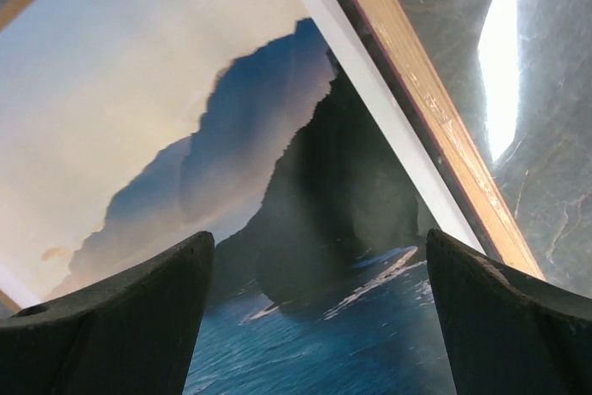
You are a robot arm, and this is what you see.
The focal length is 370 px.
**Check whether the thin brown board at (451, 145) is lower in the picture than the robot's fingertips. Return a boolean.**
False

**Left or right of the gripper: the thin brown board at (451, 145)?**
Right

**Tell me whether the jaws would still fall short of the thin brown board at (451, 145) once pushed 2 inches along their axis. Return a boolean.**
True

